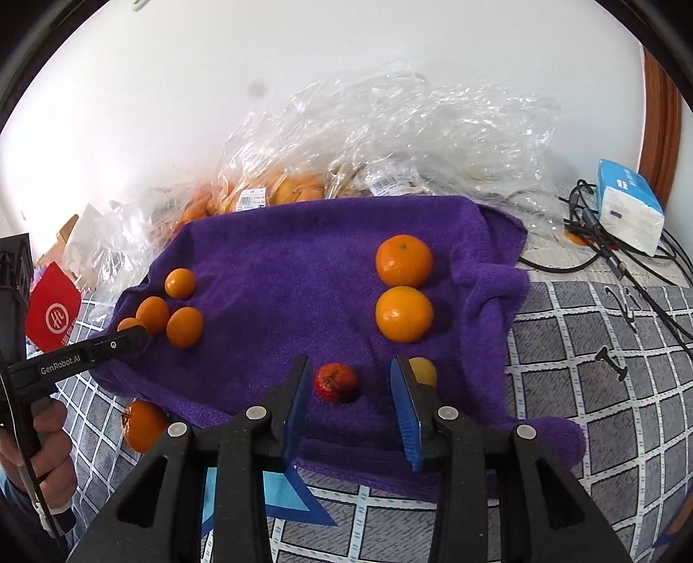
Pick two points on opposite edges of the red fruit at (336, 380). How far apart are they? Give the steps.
Physical size: about 2.1 cm
Edge pixels: (336, 363), (336, 402)
Size in the image = 402 - 363 = 39 px
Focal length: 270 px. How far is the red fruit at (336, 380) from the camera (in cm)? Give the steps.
Depth = focal length * physical size / size in the image = 270 * 2.1 / 39 = 14.5 cm
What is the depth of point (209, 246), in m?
0.284
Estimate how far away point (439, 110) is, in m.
0.224
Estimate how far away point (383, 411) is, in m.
0.135
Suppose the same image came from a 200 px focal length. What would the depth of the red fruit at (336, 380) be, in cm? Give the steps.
Depth = focal length * physical size / size in the image = 200 * 2.1 / 39 = 10.8 cm
